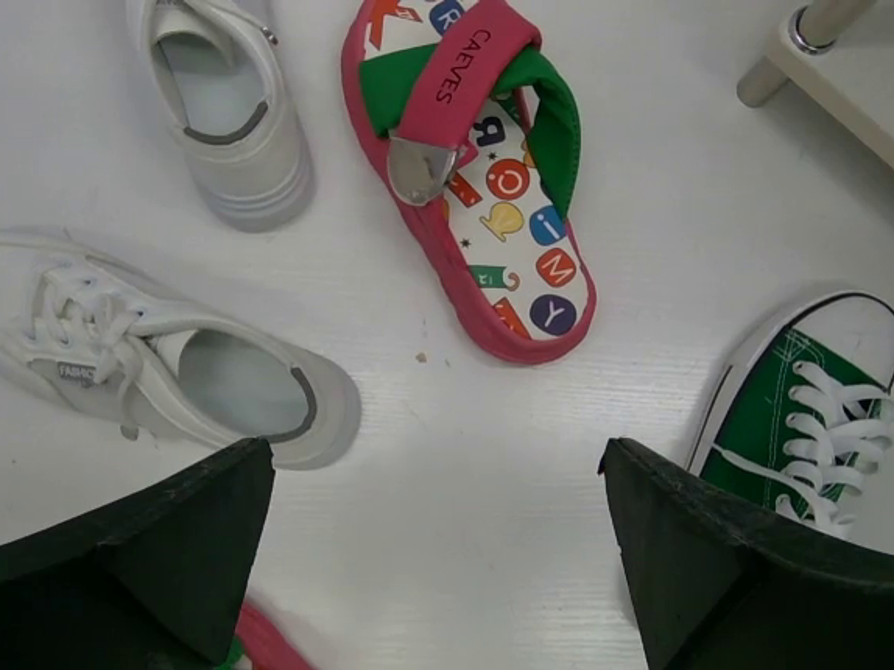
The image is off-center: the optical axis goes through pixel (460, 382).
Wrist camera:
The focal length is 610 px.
Taking the point where the gripper's fingers meet when closed as the origin, give the x, y, z location of the flip-flop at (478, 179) in inches along the camera axes, x forward, y left, z up. -> [8.4, -0.7, 5.4]
How far and in which direction is the insole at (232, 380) from the gripper's fingertips? Give it as x, y, z in inches using camera axes x forward, y left, z up. -> [8.6, 5.2, 0.7]
